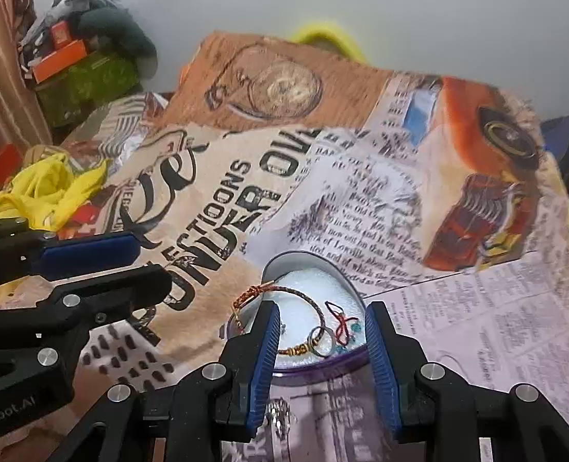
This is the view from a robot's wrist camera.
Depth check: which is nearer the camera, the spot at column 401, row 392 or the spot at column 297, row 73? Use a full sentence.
Looking at the spot at column 401, row 392 and the spot at column 297, row 73, what sits nearer the lens is the spot at column 401, row 392.
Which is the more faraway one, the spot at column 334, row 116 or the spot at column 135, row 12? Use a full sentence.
Given the spot at column 334, row 116 and the spot at column 135, row 12, the farther one from the lens is the spot at column 135, row 12.
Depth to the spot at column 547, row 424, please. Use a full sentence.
The camera is separated from the spot at column 547, row 424 by 45 mm.
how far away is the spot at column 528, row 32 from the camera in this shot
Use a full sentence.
Seen from the camera, the spot at column 528, row 32 lies at a depth of 791 mm.
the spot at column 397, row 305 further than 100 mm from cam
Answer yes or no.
Yes
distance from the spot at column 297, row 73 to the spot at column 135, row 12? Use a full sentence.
Between the spot at column 297, row 73 and the spot at column 135, row 12, the distance is 1376 mm.
